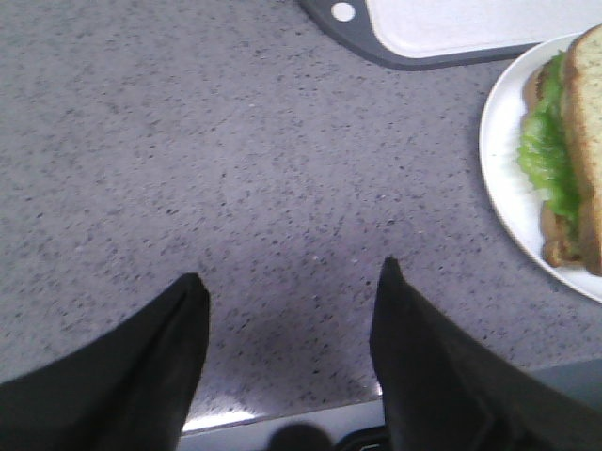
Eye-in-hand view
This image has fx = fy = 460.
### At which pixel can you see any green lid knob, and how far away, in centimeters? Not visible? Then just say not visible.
not visible

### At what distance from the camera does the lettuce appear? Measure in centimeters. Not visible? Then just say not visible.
~27.4 cm

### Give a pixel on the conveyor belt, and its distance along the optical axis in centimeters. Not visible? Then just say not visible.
not visible

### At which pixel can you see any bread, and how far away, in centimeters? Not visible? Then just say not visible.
(585, 123), 24.6 cm

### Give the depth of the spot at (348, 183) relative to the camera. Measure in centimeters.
~29.4 cm

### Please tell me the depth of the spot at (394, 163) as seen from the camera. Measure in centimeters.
~29.9 cm

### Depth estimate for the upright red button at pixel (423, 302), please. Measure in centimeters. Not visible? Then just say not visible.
not visible

